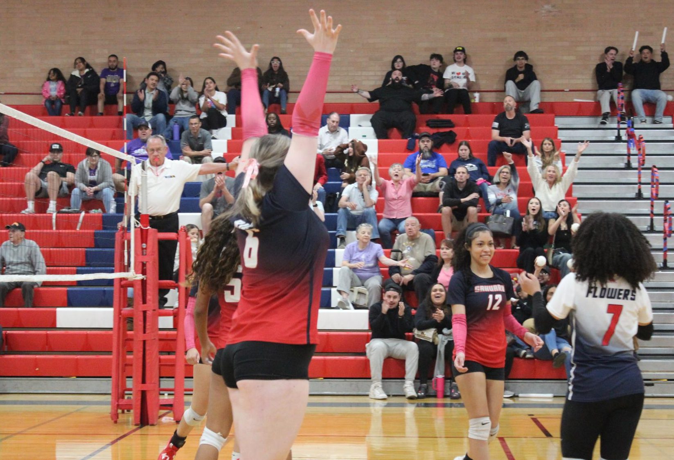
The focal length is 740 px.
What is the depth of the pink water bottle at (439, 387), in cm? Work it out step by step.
Opposite edges: (438, 376), (438, 398)
Real span ≈ 29.6 cm
Span in the image = 398 - 376 = 22 px
Depth = focal length * real span / span in the image = 740 * 29.6 / 22 = 995.6 cm
